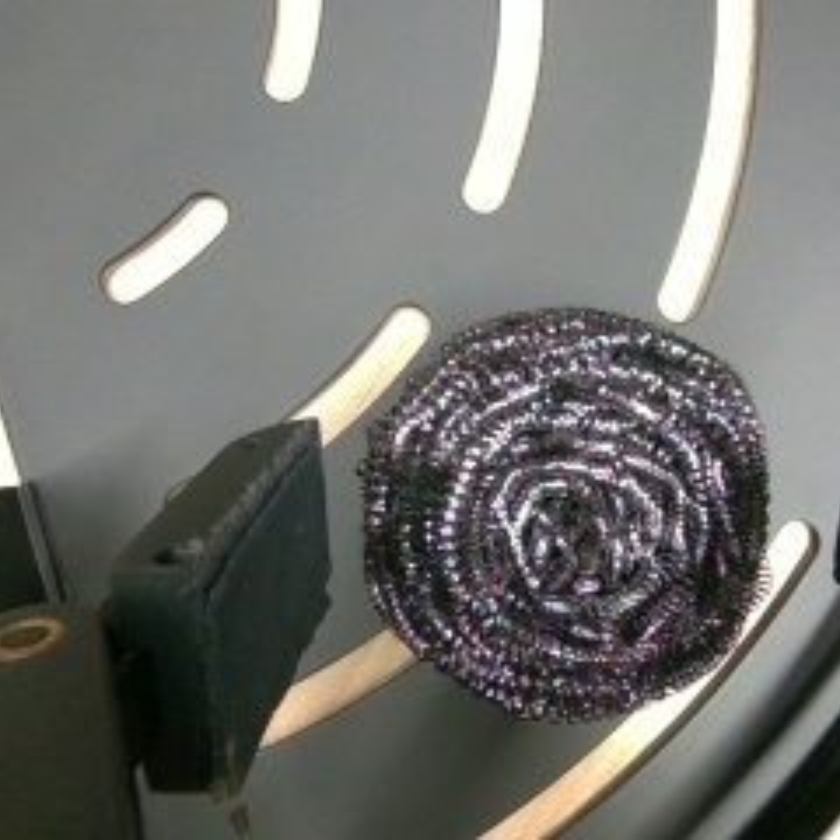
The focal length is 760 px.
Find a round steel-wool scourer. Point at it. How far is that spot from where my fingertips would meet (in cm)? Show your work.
Where the fingertips would meet: pixel (582, 470), depth ≈ 11.4 cm
Round steel-wool scourer: pixel (565, 495), depth ≈ 9.7 cm
Forward = object depth − fingertip depth = 9.7 − 11.4 = -1.7 cm
Right of the fingertips ≈ -0.4 cm
Down from the fingertips ≈ 0.2 cm
Distance = √(forward² + right² + down²) = √((-1.7)² + (-0.4)² + 0.2²) = 1.8 cm
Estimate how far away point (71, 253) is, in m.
0.13
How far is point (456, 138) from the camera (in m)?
0.14
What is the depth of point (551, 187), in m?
0.14
